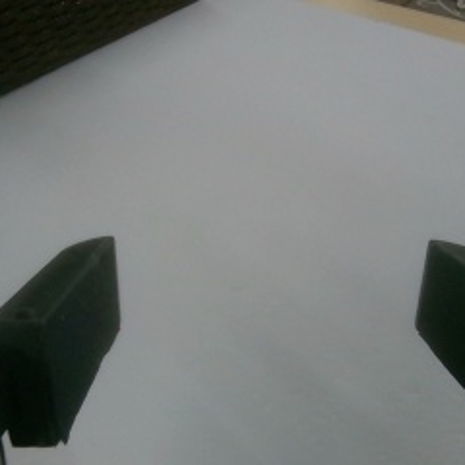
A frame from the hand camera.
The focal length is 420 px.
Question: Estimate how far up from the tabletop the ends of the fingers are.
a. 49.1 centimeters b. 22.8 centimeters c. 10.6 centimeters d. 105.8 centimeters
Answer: c

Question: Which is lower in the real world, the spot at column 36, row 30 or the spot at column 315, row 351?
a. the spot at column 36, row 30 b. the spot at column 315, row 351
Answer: b

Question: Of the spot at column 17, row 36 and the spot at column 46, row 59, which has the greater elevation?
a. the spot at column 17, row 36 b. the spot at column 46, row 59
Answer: a

